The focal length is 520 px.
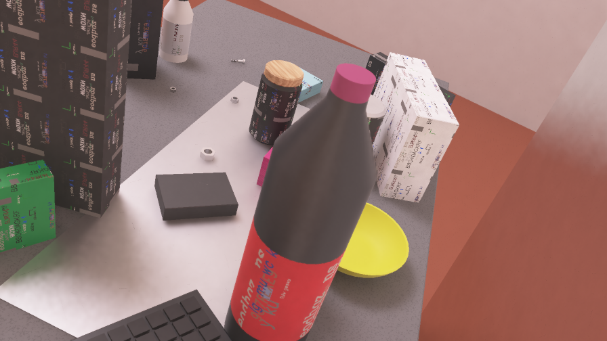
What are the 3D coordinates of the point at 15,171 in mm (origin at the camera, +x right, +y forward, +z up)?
(-288, 519, -1)

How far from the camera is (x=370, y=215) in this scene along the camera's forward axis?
716mm

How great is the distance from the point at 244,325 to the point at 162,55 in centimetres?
62.5

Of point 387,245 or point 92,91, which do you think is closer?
point 92,91

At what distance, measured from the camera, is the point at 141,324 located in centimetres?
50.4

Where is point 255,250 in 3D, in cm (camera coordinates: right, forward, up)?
(-4.2, 45.1, -7.0)

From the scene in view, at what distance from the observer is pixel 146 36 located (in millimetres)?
846

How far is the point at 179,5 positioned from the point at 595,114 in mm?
781

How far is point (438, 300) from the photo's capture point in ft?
5.001

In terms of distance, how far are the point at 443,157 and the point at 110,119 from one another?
244.5cm

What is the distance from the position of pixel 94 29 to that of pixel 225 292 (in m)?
0.305

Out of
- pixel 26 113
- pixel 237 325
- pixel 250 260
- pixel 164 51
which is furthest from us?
pixel 164 51

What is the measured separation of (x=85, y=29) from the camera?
48.1 cm

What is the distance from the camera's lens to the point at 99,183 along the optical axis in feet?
1.923

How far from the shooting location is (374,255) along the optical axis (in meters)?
0.686

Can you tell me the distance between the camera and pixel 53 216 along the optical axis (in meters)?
0.561

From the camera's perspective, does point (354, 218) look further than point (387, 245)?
No

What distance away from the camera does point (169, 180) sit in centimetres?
67.2

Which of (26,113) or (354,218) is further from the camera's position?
(26,113)

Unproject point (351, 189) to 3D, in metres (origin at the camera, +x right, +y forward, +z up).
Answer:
(0.036, 0.391, -0.015)

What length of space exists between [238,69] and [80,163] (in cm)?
49.3

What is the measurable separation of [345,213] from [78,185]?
1.137 ft

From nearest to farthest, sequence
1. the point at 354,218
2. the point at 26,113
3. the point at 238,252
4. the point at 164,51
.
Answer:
the point at 354,218, the point at 26,113, the point at 238,252, the point at 164,51
